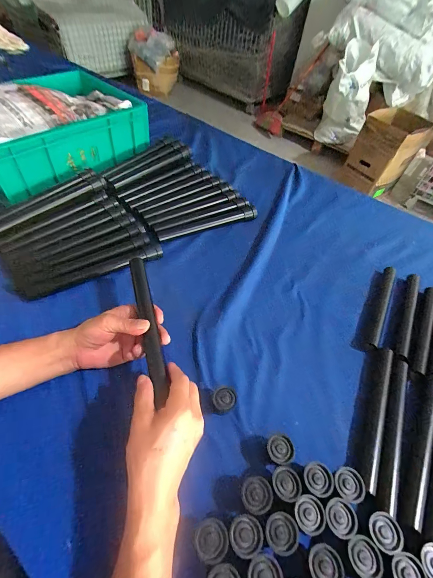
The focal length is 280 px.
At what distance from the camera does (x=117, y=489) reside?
1.200ft

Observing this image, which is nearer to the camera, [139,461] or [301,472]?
[139,461]

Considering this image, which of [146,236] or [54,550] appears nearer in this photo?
[54,550]

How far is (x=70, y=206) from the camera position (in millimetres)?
604

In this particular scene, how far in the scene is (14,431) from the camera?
369 mm

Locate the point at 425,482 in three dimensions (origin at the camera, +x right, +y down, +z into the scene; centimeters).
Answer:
(26.3, 24.4, 34.8)

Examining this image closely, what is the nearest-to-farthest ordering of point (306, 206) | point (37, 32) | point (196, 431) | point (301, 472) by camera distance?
point (196, 431) → point (301, 472) → point (306, 206) → point (37, 32)

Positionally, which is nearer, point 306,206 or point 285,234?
point 285,234

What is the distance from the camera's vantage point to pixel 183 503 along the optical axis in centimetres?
32.9

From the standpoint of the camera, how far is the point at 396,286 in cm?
56.6

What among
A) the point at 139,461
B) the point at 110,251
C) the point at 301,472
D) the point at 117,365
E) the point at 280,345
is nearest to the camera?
the point at 139,461

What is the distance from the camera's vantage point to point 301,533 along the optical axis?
300mm

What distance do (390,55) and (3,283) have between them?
257.8cm

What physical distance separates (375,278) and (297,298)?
0.20m

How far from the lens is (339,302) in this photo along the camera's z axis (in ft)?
1.77

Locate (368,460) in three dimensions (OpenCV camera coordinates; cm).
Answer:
(19.8, 22.3, 36.0)

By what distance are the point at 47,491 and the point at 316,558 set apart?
32.4 centimetres

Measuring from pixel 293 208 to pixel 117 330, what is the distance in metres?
0.54

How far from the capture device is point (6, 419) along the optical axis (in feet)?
1.22

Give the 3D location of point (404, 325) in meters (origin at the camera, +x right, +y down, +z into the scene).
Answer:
(0.339, 0.066, 0.498)

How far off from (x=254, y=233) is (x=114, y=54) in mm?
2288

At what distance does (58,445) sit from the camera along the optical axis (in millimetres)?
374

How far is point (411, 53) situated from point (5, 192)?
8.238 ft
